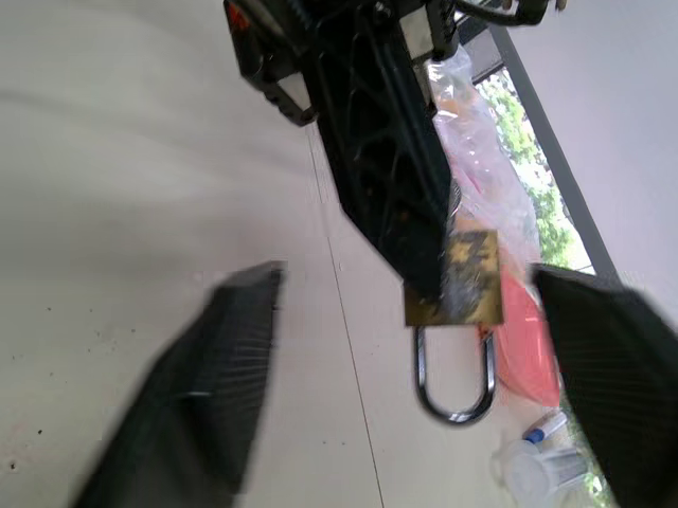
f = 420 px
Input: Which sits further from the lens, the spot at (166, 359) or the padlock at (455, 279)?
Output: the padlock at (455, 279)
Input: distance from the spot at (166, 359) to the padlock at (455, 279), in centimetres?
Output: approximately 7.2 cm
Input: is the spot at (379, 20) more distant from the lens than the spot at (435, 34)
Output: nope
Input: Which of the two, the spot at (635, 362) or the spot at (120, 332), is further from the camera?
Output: the spot at (120, 332)
